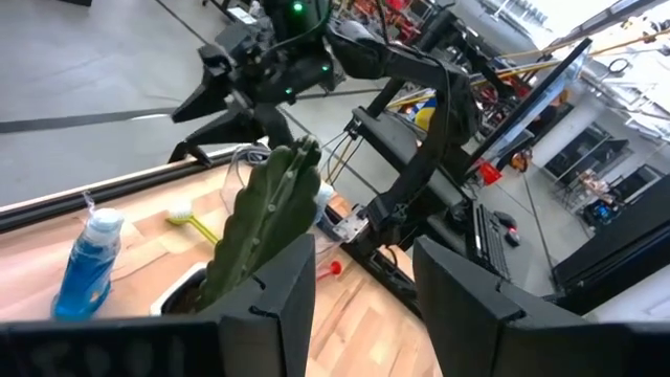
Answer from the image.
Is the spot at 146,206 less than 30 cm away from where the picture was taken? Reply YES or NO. NO
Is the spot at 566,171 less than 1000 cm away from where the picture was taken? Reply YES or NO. YES
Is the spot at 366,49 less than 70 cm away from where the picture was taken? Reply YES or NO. YES
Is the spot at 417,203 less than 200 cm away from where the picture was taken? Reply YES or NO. YES
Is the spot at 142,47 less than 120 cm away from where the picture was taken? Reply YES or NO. NO
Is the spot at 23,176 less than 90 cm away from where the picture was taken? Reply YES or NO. NO
